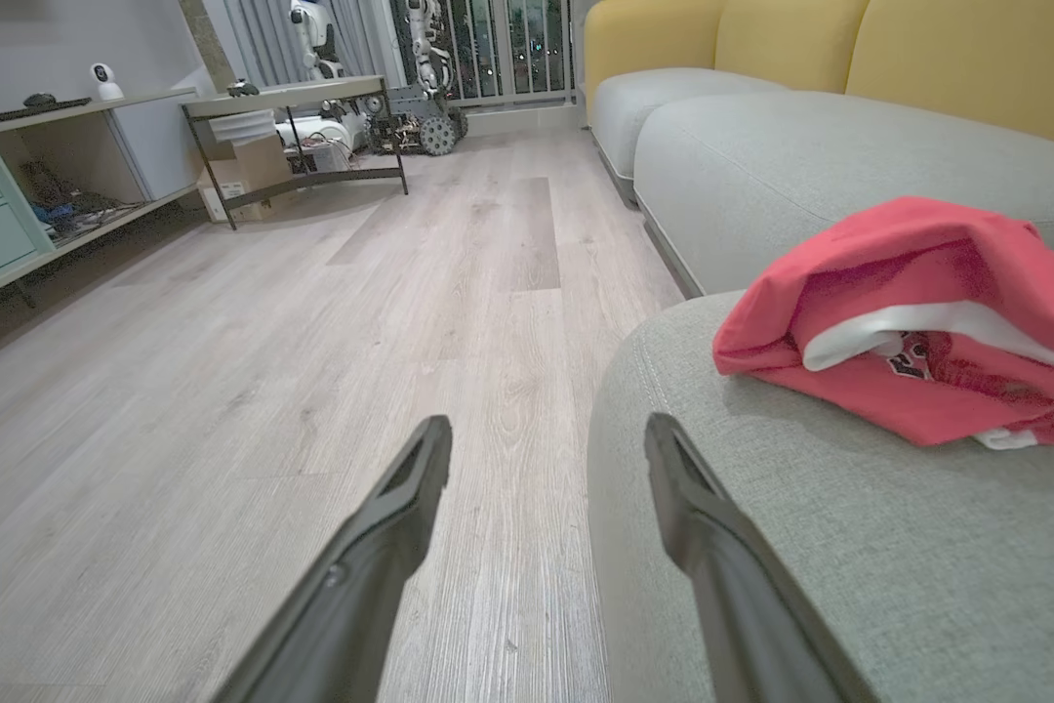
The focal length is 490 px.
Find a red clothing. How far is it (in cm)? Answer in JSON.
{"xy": [919, 318], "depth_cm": 22.0}
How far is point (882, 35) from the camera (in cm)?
128.2
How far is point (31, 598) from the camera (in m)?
0.630
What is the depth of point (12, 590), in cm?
64.1
